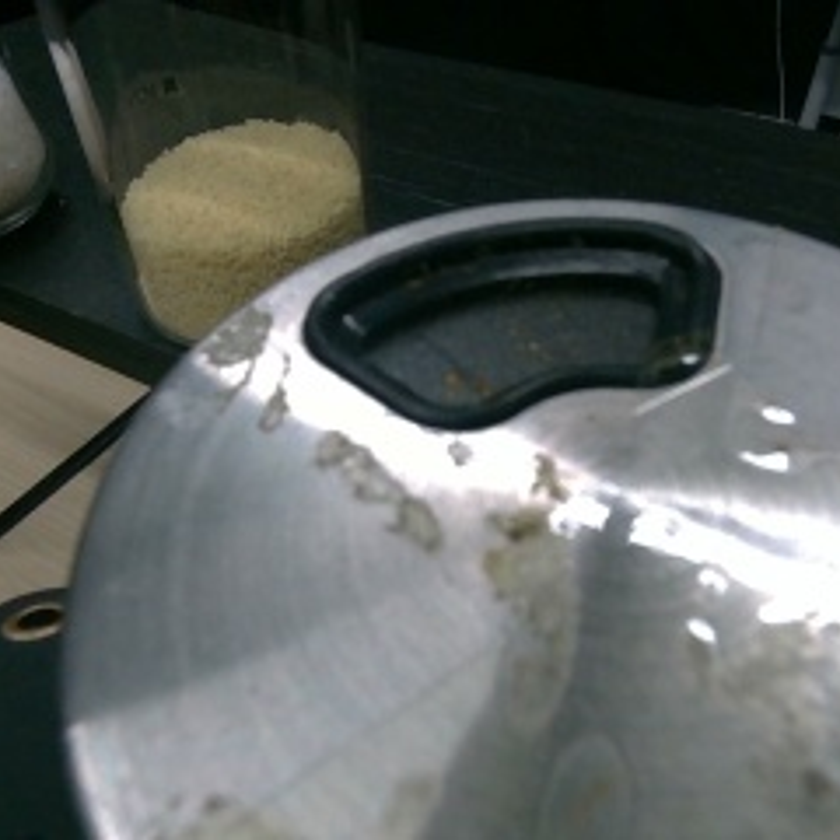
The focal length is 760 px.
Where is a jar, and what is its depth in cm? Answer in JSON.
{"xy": [211, 82], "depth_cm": 12.9}
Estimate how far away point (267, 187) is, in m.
0.146
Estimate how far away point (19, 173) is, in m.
0.198
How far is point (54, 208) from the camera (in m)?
0.220
